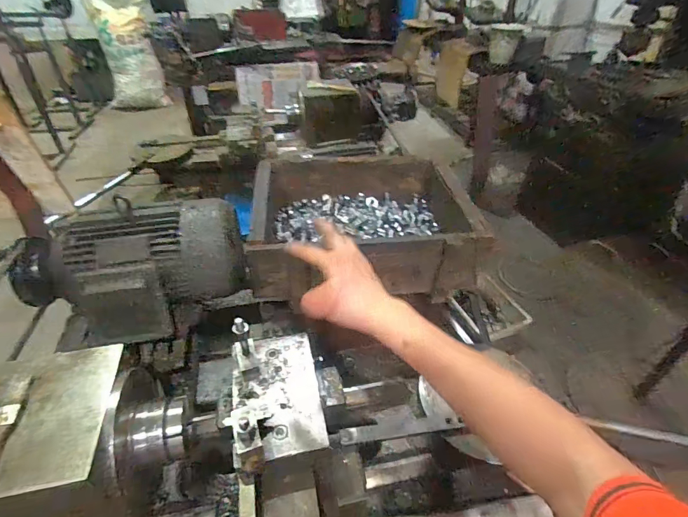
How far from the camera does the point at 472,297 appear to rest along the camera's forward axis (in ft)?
2.987

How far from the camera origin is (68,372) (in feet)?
1.420

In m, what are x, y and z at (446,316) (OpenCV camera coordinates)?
(0.236, 0.132, 0.894)

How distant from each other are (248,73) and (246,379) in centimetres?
253.2

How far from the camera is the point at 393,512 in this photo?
1.817 feet

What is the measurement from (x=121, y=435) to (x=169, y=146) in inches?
41.35

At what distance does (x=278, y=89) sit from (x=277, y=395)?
2601mm

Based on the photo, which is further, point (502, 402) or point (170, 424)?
point (170, 424)

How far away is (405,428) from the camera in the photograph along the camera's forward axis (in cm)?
58.5

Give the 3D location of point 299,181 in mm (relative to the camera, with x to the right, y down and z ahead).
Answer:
(-104, -180, 906)

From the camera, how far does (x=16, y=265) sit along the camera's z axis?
2.192 feet

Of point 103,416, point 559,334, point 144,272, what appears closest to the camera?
point 103,416

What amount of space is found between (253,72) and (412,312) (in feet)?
8.662

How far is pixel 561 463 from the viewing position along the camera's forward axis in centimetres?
31.0

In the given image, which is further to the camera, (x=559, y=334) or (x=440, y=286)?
(x=559, y=334)

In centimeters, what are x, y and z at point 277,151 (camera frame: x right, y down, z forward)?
(-21.4, -34.4, 124.9)

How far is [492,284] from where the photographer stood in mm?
921

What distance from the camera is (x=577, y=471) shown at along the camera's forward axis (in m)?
0.302

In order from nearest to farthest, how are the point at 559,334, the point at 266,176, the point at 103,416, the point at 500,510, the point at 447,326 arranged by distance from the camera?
the point at 103,416, the point at 500,510, the point at 266,176, the point at 447,326, the point at 559,334

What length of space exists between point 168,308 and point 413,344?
1.553 ft

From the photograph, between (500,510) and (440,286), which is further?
(440,286)

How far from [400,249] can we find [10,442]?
0.551 meters

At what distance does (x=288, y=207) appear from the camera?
33.41 inches
